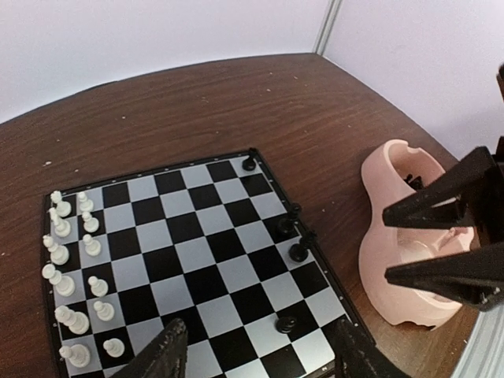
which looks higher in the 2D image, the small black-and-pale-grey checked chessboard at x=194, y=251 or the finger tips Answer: the small black-and-pale-grey checked chessboard at x=194, y=251
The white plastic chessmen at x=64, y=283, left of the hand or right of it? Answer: left
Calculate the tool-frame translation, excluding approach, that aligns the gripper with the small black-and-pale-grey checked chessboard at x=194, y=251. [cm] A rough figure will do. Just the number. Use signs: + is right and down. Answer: -6, 6
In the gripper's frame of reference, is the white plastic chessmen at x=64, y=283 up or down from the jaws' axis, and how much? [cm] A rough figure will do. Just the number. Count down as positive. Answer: 6
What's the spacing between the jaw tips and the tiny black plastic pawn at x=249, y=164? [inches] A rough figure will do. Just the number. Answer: 10
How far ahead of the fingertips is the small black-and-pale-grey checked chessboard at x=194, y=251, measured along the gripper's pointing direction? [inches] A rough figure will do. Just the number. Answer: 5
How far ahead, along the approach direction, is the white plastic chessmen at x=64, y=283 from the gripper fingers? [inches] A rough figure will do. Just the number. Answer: 3
